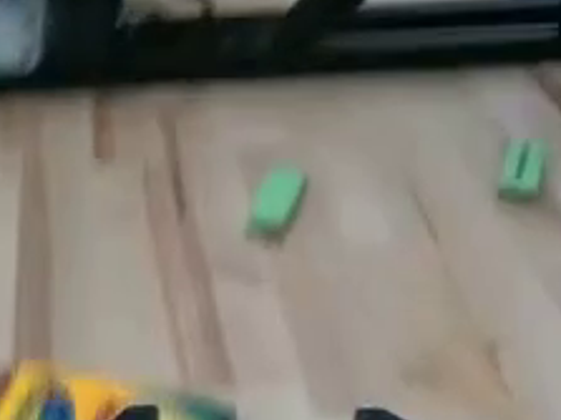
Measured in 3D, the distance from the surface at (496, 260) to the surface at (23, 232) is 25 centimetres.
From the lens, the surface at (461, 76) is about 61 centimetres away.
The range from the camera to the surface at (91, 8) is 54 centimetres.
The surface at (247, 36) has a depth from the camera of 59 centimetres.
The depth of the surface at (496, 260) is 44 centimetres.
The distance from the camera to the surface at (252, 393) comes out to 36 centimetres.
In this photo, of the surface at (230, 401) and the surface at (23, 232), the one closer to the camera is the surface at (230, 401).
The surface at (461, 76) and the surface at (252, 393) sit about 33 centimetres from each other.
